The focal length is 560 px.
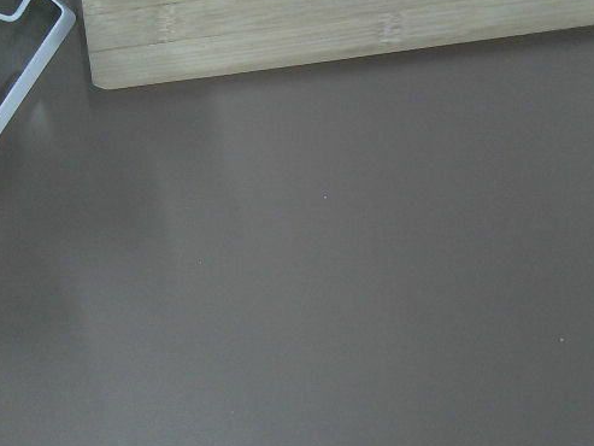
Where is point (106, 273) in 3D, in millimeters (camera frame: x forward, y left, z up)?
(375, 125, -33)

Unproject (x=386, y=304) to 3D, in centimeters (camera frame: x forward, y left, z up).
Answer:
(35.0, -5.6, -5.1)

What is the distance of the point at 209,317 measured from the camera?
36.7cm

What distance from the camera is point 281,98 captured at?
351 millimetres

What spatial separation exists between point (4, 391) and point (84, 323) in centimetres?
7.8

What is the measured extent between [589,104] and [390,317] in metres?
0.174

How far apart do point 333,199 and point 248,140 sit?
0.065 m

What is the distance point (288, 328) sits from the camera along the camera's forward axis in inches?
14.16

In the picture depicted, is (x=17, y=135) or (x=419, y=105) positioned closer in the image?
(x=419, y=105)

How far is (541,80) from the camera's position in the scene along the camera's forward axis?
0.328 metres

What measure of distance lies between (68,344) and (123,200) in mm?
105

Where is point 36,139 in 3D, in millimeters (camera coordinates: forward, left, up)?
(376, 170, 55)

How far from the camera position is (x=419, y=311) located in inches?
13.66

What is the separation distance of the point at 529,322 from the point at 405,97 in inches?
6.21

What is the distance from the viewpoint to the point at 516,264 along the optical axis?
33.7 cm

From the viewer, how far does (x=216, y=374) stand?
1.209 ft

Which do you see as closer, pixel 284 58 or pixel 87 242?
pixel 284 58

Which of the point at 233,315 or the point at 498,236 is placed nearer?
the point at 498,236

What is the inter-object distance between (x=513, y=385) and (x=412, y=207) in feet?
0.419

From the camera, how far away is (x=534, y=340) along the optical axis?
1.109ft

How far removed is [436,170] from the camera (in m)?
0.340
